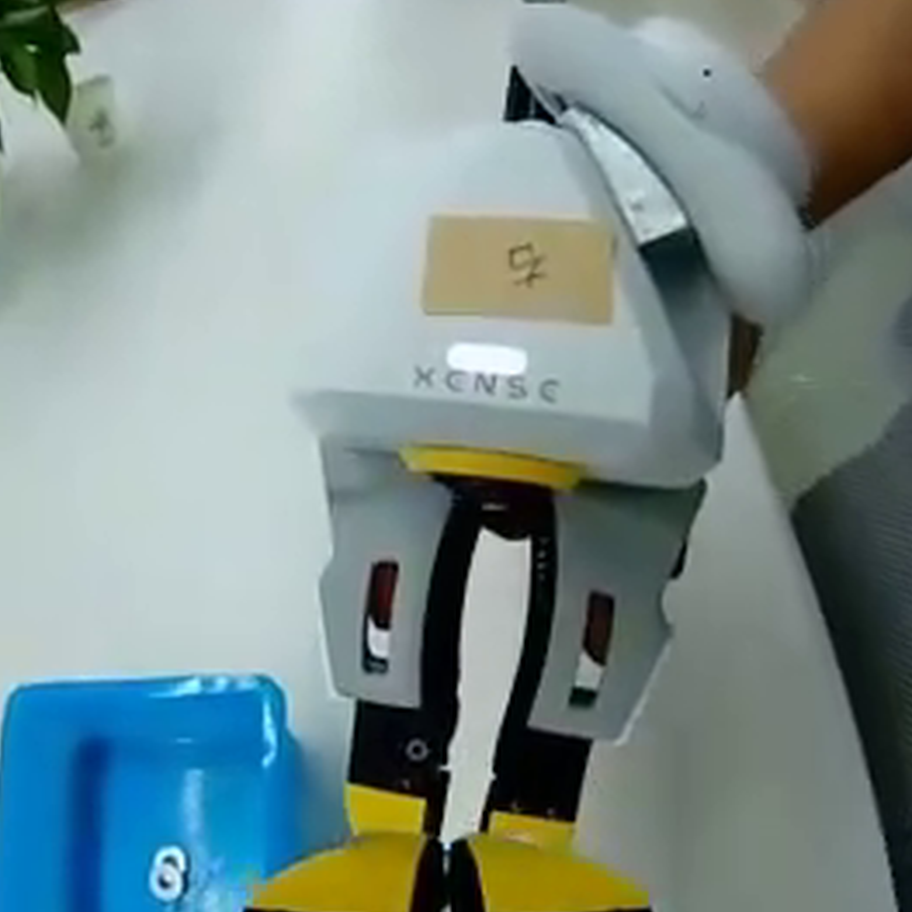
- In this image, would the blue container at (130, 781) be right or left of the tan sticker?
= left
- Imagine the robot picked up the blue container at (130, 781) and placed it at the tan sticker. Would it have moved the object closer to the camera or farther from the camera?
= closer
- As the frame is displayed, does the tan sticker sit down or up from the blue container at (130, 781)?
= up
